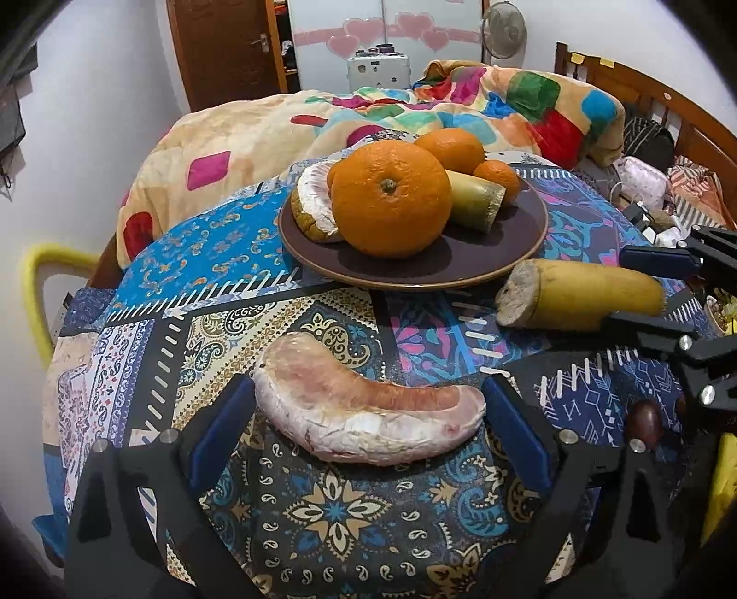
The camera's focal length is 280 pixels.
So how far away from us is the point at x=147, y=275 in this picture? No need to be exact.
0.20m
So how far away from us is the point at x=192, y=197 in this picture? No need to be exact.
0.41m
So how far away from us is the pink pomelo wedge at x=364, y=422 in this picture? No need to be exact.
0.09m
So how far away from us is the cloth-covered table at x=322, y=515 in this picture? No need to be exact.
0.08m
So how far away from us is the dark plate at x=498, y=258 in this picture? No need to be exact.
0.15m
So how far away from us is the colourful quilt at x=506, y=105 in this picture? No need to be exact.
0.54m
